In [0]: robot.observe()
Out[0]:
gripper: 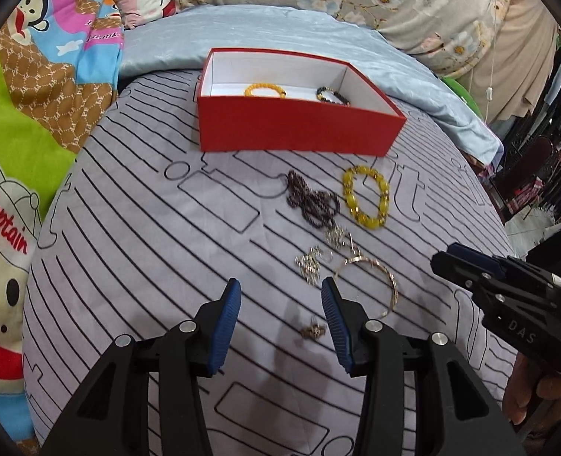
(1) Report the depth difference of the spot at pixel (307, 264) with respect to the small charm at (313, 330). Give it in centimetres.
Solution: 2.9 cm
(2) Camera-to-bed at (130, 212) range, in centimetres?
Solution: 16.9 cm
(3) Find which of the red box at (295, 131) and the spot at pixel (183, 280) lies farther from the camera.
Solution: The red box at (295, 131)
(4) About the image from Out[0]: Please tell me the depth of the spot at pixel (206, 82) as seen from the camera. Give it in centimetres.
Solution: 22.4 cm
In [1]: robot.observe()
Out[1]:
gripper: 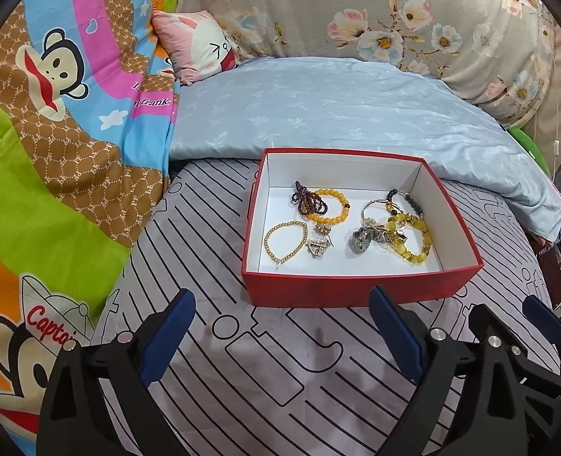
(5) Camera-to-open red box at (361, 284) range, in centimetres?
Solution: 16.8 cm
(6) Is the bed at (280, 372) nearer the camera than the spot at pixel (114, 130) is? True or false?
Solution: True
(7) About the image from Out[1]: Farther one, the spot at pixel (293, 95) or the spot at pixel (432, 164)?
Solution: The spot at pixel (293, 95)
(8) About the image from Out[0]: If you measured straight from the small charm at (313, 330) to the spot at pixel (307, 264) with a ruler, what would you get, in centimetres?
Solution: 5.2 cm
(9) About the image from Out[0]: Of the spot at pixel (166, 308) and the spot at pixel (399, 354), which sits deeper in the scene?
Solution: The spot at pixel (166, 308)
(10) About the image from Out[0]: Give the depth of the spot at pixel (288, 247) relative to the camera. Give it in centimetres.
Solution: 18.4 cm
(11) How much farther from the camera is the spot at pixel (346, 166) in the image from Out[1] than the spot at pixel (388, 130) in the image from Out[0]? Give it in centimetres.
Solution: 6.6 cm
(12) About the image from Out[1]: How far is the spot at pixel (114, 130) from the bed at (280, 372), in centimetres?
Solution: 44.9 cm
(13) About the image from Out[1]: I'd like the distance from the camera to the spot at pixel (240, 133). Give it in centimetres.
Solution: 36.8 cm
